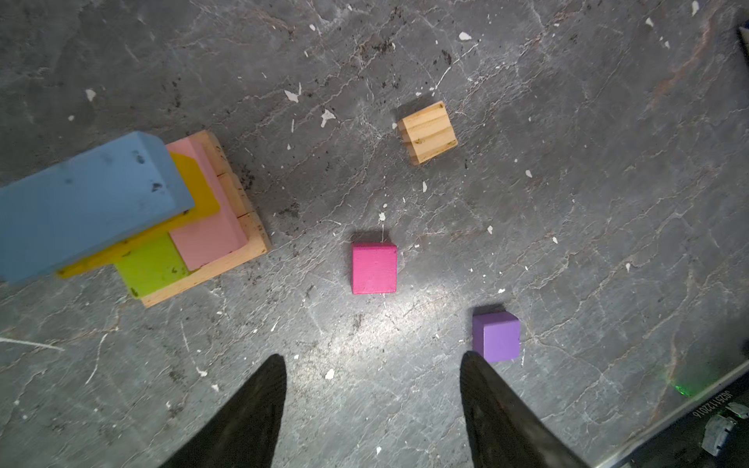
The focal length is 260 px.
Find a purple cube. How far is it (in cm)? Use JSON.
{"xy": [497, 325], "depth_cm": 19.4}
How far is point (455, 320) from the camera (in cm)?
20.4
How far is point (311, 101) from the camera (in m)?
0.171
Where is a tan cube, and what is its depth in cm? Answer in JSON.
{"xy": [427, 132], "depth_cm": 17.2}
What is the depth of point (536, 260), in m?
0.212
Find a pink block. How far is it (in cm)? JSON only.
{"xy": [375, 257], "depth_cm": 17.3}
